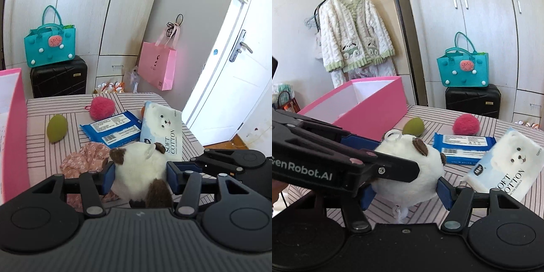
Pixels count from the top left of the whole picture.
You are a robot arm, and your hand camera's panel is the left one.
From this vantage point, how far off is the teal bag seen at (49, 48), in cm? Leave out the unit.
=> 66.5
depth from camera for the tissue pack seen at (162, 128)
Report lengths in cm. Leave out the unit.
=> 33.3
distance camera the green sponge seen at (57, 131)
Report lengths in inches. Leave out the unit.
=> 10.5
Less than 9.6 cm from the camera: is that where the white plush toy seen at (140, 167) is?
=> no
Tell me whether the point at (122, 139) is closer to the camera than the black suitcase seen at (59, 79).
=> yes
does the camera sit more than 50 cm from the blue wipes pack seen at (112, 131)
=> no
